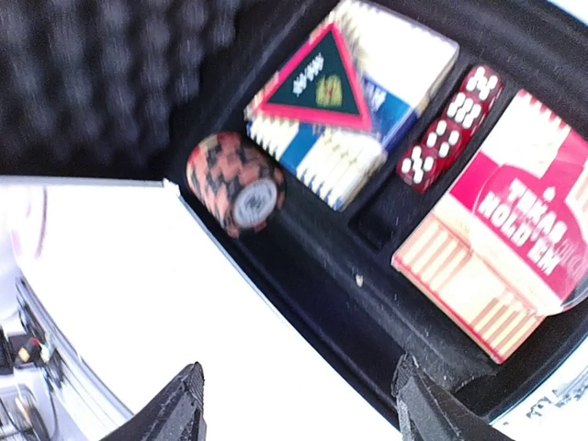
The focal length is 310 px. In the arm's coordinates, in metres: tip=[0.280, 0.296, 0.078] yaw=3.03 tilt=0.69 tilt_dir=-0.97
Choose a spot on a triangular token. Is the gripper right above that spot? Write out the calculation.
Triangular token: pixel (315, 89)
Going straight down, the gripper lands at: (359, 328)
Error right in the image ≈ -0.005 m
Error up in the image ≈ 0.110 m
Image right, in the arm's axes = (cos(yaw), sin(yaw)) = (cos(3.03), sin(3.03)) = (-0.994, 0.111)
Image up, in the arm's axes = (-sin(yaw), cos(yaw)) = (-0.111, -0.994)
Move = error right × image right + error up × image up = -0.005 × (-0.994, 0.111) + 0.110 × (-0.111, -0.994) = (-0.007, -0.110) m
Goal = tip + move = (0.280, 0.296) + (-0.007, -0.110) = (0.273, 0.186) m
Distance to move = √((-0.007)² + (-0.110)²) = 0.110 m
Lined up (within 0.02 m)? 0.110 ≥ 0.02, so no
